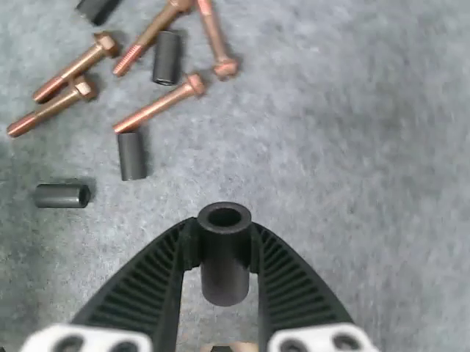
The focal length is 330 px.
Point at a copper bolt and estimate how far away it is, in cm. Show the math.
Position in the image: (106, 47)
Opposite edges: (43, 85), (113, 39)
Apparent size = sqrt((113 - 43)**2 + (85 - 39)**2) = 84 px
Actual size ~ 6.4 cm
Distance from the camera = focal length * actual size / apparent size = 330 * 6.4 / 84 = 25.1 cm
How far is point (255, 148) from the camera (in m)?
0.249
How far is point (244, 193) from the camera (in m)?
0.252
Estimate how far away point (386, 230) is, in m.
0.249
